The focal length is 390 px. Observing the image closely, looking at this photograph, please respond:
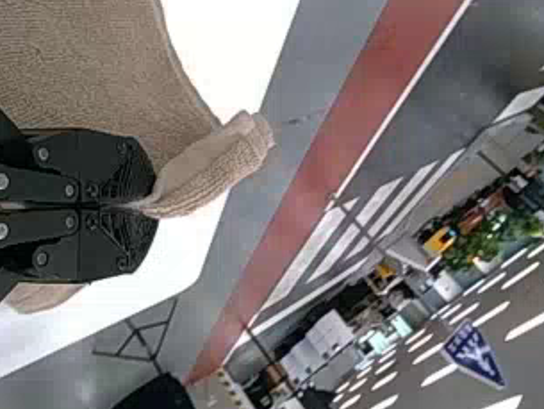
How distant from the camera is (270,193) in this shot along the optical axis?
108.54 inches

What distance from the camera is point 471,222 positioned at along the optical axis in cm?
1050.1

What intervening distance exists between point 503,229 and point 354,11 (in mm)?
12247

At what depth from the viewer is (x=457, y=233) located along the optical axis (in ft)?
32.426

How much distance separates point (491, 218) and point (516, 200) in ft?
4.923

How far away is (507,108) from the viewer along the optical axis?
579.2 cm

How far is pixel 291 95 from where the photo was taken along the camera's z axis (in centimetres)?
200.1

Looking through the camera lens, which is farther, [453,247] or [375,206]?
[453,247]

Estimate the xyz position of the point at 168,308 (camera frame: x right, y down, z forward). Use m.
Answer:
(-0.839, 0.845, 3.181)

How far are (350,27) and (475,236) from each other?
9.955m

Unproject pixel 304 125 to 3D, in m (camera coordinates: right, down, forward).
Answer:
(0.195, -0.470, 2.316)

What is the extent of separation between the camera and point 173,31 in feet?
1.175

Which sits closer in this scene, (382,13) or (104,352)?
(382,13)

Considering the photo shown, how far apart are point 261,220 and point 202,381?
168.66 inches

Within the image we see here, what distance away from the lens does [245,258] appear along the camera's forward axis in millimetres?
3421

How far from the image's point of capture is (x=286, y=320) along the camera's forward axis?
24.378 feet

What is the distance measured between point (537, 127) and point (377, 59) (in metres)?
6.725

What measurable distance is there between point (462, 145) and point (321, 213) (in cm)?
327.3

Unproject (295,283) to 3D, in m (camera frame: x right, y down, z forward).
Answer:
(0.336, 1.119, 5.495)

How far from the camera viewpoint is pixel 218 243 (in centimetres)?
282.6

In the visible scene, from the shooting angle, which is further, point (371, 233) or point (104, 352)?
point (371, 233)

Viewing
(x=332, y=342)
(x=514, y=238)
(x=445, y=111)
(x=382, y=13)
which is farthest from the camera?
(x=514, y=238)

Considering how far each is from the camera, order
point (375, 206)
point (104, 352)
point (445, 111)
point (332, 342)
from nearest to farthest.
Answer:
point (104, 352) < point (445, 111) < point (375, 206) < point (332, 342)
